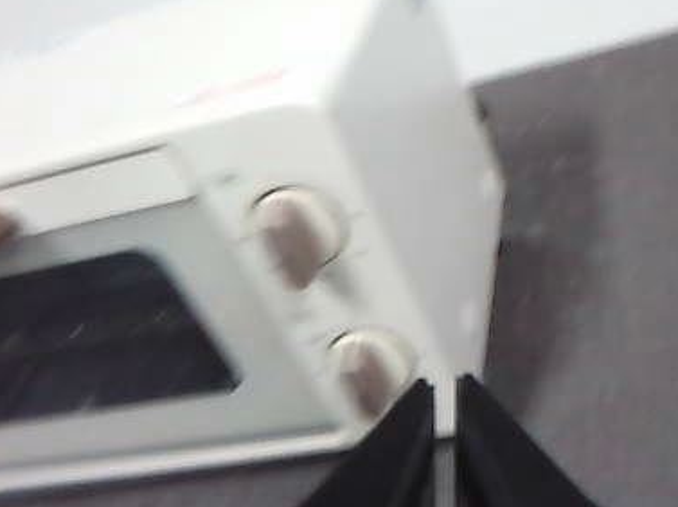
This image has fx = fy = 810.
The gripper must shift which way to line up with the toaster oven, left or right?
left
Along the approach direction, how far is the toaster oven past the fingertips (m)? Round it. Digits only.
0.19
